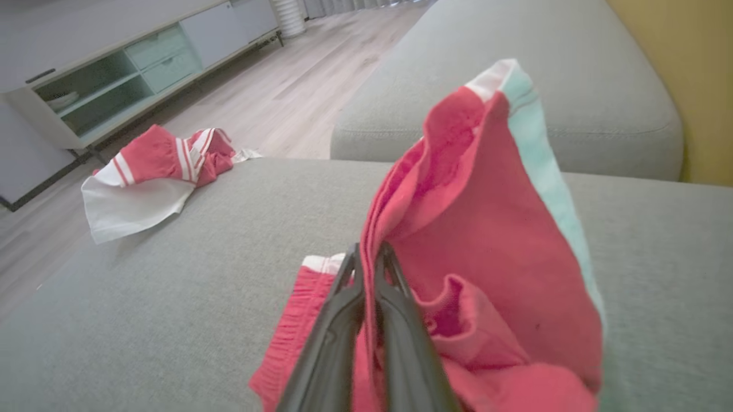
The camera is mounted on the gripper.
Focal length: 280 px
Estimate how far point column 389, row 91 lies from point column 635, row 32 in the physical scene. In inches, please. Round it.
23
How far off is point column 635, row 32 from whoever took this picture in inches? Round it.
23
How far does point column 372, row 78 lie from the point of view of this shot in inches? Round it.
24
